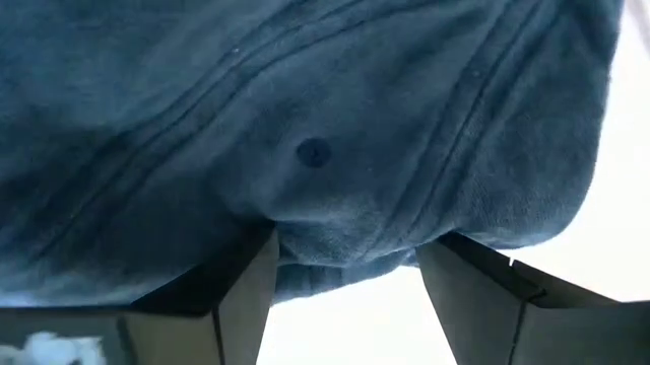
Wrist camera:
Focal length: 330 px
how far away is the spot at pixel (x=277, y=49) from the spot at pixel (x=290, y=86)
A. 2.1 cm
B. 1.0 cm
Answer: B. 1.0 cm
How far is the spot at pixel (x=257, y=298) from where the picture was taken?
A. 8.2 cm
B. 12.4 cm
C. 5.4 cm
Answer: A. 8.2 cm
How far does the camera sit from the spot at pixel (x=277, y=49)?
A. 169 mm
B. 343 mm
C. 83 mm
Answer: C. 83 mm
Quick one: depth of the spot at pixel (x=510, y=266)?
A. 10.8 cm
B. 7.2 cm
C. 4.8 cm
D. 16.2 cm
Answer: B. 7.2 cm
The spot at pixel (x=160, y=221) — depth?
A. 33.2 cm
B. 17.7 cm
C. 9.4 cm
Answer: C. 9.4 cm
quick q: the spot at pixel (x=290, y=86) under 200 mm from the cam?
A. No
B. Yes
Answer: B. Yes
